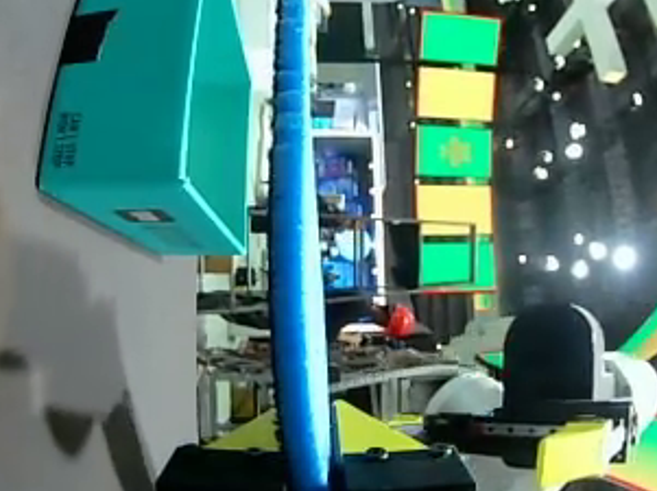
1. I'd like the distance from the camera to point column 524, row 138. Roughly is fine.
Roughly 6.84 m.
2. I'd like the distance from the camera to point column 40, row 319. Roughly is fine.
Roughly 0.35 m.
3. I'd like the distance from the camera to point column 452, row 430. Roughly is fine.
Roughly 0.28 m.
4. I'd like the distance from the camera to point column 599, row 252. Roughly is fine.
Roughly 5.22 m.
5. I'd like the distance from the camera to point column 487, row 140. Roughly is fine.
Roughly 7.28 m.
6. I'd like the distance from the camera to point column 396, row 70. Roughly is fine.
Roughly 6.92 m.
